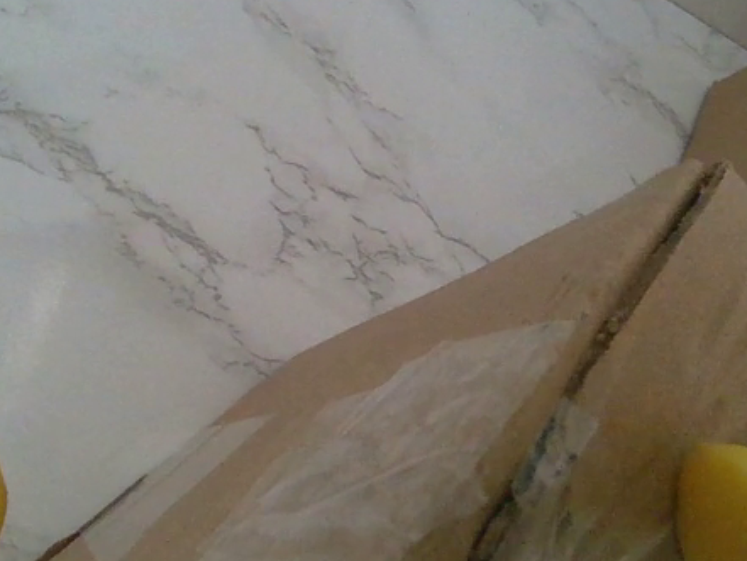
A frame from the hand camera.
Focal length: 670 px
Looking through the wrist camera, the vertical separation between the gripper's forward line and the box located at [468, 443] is 1.7 centimeters up.
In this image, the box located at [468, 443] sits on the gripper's right.
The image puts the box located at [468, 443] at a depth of 7.7 centimeters.
